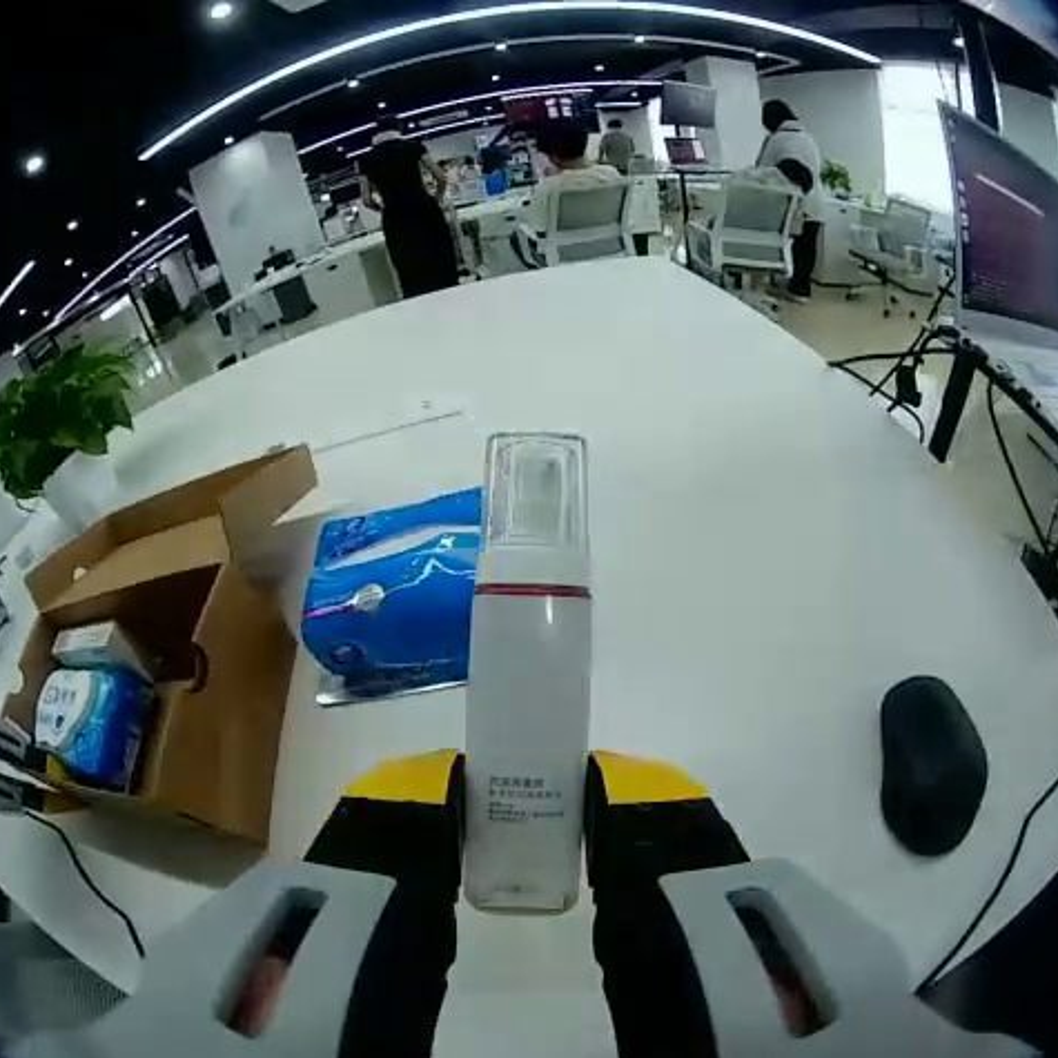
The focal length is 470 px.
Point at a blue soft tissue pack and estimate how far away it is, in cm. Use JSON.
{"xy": [393, 578], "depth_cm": 24.3}
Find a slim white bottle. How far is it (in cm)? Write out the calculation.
Position in the image: (531, 629)
Edges: (470, 670), (588, 674)
Size in pixels = sqrt((588 - 470)^2 + (674 - 670)^2) = 118 px
Real size ≈ 2.6 cm
Depth = focal length * real size / size in pixels = 470 * 2.6 / 118 = 10.4 cm
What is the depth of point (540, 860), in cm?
8.8
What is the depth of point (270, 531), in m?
0.411
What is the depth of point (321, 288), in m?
2.696
